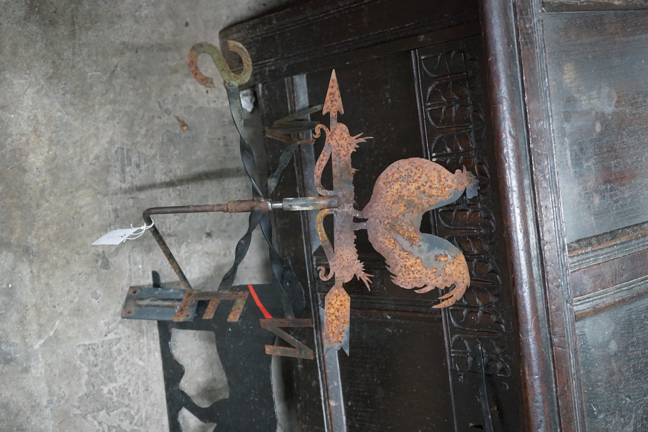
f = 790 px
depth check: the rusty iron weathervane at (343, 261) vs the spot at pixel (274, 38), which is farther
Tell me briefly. The spot at pixel (274, 38) lies farther out.
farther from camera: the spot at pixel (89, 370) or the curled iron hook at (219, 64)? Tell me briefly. Farther: the spot at pixel (89, 370)
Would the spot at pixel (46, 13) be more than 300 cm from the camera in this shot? No
